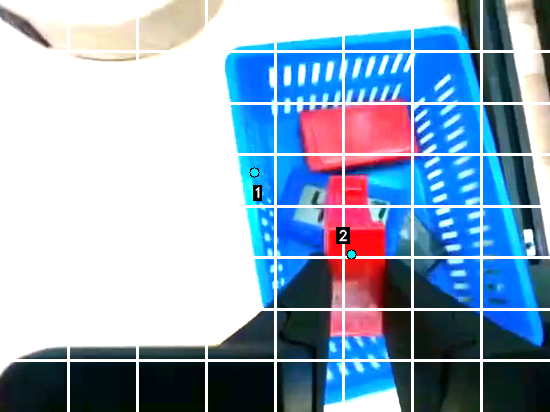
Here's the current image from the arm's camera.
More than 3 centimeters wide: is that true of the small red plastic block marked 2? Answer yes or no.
No

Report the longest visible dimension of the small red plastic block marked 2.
4.7 centimeters or so.

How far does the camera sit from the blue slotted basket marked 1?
The blue slotted basket marked 1 sits about 16.7 centimeters away.

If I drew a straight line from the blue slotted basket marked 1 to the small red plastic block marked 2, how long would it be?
Roughly 8.8 centimeters in a straight line.

